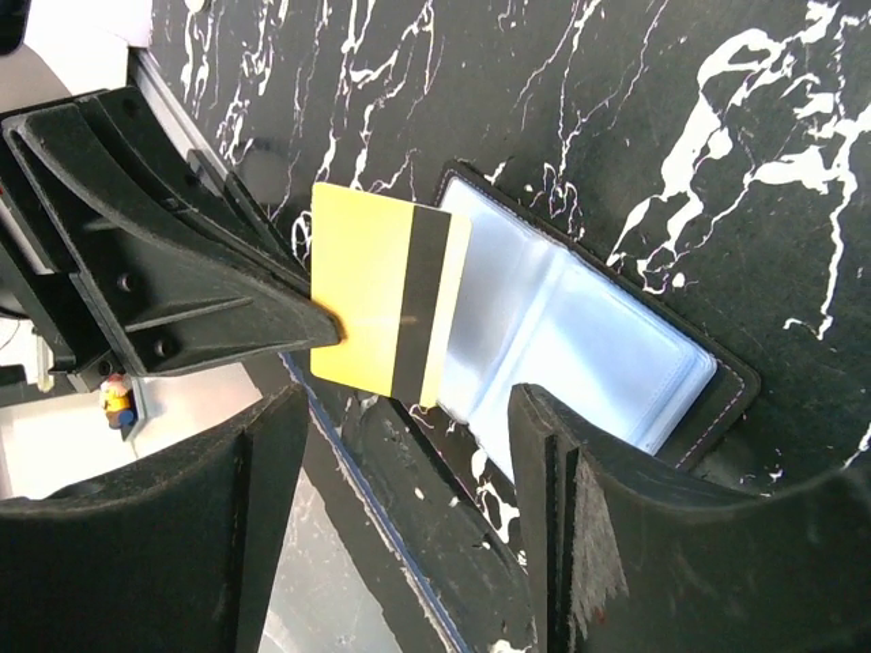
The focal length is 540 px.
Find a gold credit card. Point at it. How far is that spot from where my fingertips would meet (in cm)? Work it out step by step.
Where the fingertips would meet: at (407, 392), depth ≈ 14.9 cm
Gold credit card: at (388, 257), depth ≈ 18.3 cm
Ahead = object depth - fingertip depth = 18.3 - 14.9 = 3.4 cm
Right of the fingertips ≈ -0.8 cm
Down from the fingertips ≈ -4.2 cm
Total distance = √(ahead² + right² + down²) = √(3.4² + (-0.8)² + (-4.2)²) = 5.5 cm
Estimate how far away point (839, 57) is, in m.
0.14
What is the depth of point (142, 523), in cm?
6.3
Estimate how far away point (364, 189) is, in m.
0.30
